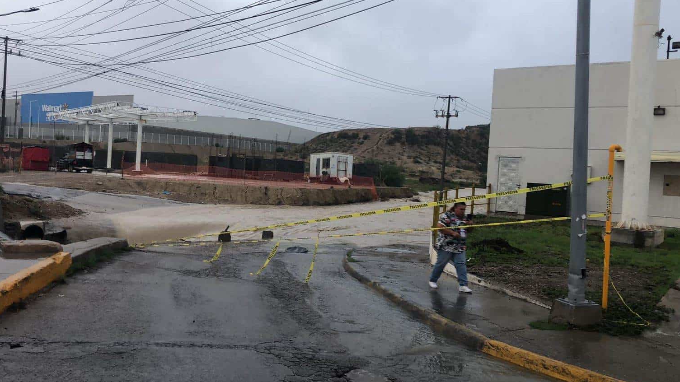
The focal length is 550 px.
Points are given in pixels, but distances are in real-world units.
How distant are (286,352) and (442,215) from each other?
5.10 meters

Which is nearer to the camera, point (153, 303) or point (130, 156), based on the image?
point (153, 303)

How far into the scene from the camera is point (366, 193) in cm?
4132

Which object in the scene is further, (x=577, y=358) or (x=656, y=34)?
(x=656, y=34)

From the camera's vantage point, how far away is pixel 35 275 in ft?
23.1

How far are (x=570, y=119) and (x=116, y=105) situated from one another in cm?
3463

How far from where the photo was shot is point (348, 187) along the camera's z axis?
4006 cm

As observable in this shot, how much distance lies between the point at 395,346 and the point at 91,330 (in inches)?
127

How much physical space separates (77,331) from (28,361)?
38.3 inches

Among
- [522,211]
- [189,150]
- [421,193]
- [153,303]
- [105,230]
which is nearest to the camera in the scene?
[153,303]

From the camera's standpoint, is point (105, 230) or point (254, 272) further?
point (105, 230)

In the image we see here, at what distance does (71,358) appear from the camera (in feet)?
15.9

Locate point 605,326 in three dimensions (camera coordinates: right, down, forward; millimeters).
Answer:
(3303, 1691, 6851)

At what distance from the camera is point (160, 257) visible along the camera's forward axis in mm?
11935

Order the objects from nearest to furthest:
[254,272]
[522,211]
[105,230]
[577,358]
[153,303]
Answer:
[577,358], [153,303], [254,272], [105,230], [522,211]

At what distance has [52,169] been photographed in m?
45.9

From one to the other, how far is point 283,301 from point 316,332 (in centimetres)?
172

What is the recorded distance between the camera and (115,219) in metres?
23.4

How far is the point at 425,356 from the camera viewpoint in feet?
19.2

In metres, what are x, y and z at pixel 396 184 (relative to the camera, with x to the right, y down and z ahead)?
(5.07, -0.55, 49.36)

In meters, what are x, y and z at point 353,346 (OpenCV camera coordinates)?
(0.15, 1.70, 6.02)

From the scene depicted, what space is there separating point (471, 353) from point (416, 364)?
36.1 inches

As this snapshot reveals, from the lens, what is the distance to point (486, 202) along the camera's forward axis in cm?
3037
